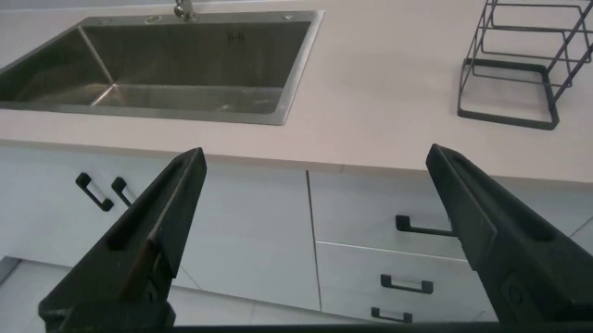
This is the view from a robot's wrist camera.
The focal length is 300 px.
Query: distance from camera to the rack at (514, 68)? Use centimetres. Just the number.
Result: 51.0
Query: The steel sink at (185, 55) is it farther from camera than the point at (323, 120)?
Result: Yes.
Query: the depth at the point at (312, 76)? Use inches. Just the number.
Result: 21.6
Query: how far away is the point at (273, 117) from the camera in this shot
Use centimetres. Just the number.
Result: 46.8
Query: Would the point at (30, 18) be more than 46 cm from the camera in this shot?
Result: Yes.
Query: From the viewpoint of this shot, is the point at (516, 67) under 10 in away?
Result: No.
